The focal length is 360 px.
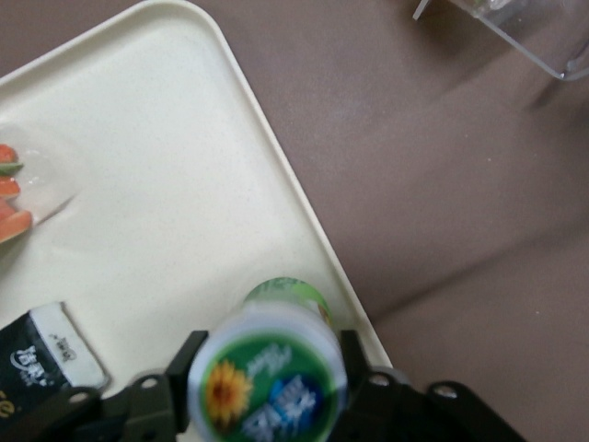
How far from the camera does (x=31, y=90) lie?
201mm

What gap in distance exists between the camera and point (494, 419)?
87mm

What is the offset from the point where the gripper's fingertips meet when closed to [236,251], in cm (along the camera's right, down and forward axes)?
(-2.5, -3.6, 4.4)

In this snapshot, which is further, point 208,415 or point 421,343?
point 421,343

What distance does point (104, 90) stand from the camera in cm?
20.1

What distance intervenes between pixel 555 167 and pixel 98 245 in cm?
26.0

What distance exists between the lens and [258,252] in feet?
0.65

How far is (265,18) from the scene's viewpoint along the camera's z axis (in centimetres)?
19.9

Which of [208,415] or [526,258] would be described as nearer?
[208,415]

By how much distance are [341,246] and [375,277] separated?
25 millimetres

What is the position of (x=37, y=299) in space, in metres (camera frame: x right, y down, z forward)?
(-0.152, 0.046, 0.205)

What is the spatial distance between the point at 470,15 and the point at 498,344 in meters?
0.18

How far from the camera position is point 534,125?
0.19 meters

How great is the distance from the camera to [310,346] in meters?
0.11

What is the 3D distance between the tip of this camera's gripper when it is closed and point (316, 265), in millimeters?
54

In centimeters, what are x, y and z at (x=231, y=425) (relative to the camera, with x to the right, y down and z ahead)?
(-2.1, 6.5, 11.1)

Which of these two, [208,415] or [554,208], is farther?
[554,208]

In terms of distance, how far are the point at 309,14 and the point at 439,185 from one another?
12.0 cm

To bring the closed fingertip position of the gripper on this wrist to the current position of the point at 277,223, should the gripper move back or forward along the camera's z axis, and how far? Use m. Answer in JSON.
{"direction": "forward", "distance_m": 0.043}

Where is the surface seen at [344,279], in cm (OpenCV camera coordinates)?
(2.5, 3.1, 19.0)

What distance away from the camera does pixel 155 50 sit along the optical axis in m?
0.20

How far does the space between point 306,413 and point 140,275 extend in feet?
0.44

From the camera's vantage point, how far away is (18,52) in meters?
0.20

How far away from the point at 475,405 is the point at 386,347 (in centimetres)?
10.9

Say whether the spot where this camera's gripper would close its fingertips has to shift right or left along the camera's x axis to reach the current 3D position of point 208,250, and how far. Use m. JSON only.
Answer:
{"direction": "left", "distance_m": 0.041}
